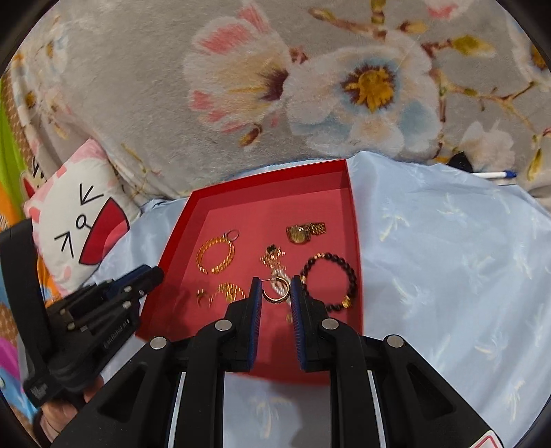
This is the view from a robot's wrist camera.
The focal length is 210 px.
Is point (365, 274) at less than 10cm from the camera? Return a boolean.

False

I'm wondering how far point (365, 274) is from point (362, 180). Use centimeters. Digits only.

13

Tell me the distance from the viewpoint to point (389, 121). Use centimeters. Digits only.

24

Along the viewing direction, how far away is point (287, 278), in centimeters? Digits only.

23

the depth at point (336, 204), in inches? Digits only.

11

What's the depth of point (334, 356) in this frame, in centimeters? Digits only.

6

